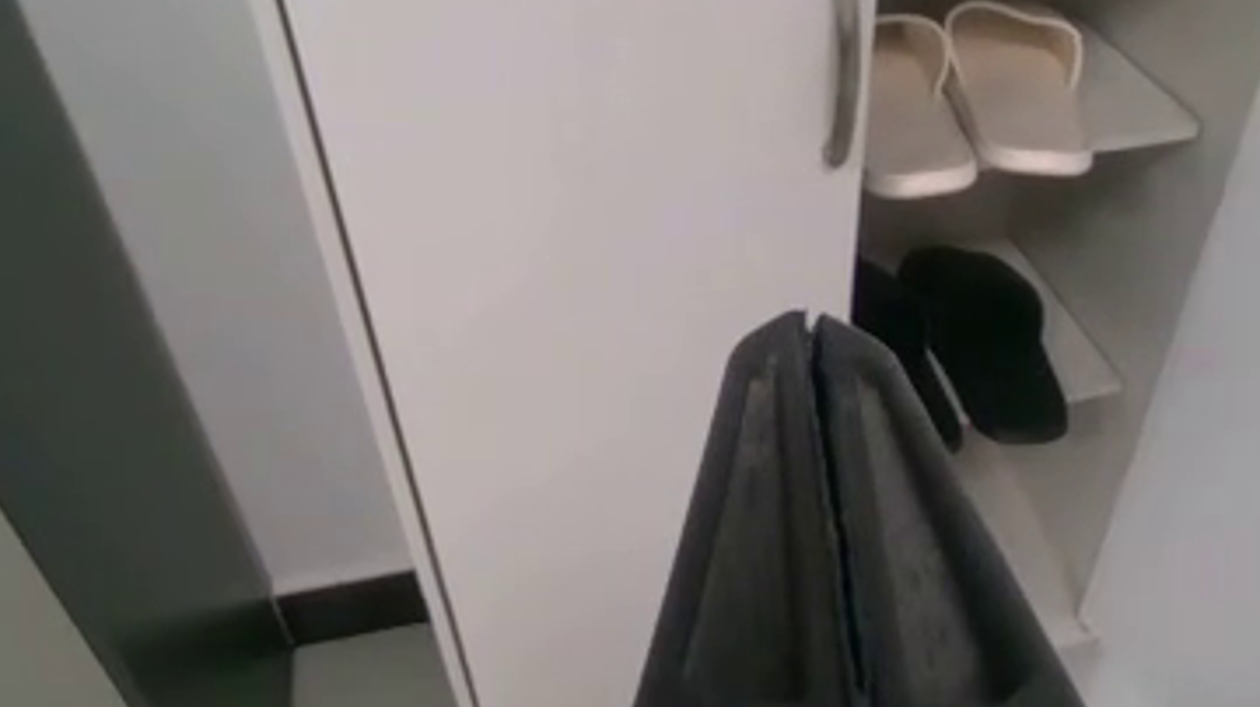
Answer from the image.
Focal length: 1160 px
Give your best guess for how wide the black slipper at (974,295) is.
That'd be about 8 cm.

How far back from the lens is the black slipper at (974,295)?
Roughly 83 cm from the viewpoint.

